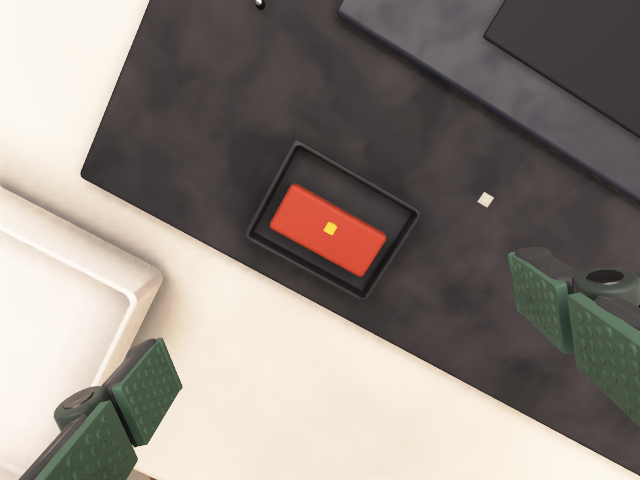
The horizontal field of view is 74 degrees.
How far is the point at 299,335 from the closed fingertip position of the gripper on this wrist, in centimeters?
15.5

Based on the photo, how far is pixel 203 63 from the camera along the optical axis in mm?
259

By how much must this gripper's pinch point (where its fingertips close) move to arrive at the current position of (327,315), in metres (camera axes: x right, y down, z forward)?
(-0.001, 0.022, 0.143)

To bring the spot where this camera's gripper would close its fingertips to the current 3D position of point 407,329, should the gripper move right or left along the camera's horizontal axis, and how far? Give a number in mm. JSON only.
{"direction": "right", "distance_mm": 56}

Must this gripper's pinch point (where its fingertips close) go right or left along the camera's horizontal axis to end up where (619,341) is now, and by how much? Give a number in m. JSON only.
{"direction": "right", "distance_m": 0.064}

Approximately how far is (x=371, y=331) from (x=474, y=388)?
0.316 feet

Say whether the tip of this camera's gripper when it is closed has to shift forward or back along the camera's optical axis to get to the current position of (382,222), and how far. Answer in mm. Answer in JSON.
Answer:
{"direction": "forward", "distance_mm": 104}

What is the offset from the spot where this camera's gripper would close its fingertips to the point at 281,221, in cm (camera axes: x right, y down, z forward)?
(-3.0, -4.5, 9.2)

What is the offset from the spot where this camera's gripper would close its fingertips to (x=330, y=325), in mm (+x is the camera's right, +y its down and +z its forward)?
(2, 30, 145)

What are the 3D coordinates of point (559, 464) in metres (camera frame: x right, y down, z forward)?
(0.192, 0.180, 0.341)

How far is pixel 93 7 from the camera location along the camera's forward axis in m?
0.261

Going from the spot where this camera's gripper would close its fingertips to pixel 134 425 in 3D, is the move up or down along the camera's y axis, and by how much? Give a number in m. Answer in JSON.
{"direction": "down", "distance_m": 0.030}

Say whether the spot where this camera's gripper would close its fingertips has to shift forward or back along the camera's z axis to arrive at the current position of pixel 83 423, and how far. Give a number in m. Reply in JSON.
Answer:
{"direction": "back", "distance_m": 0.044}

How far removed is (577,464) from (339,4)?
0.382 meters

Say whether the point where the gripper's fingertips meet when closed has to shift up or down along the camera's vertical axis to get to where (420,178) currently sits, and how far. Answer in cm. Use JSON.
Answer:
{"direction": "up", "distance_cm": 7.3}

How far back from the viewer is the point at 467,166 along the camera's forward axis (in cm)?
27.0

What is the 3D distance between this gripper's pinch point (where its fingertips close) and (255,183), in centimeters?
13.8

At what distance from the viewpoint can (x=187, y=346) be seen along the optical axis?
12.70 inches

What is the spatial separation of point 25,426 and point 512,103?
418 millimetres

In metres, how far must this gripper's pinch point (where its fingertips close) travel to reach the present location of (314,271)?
0.104
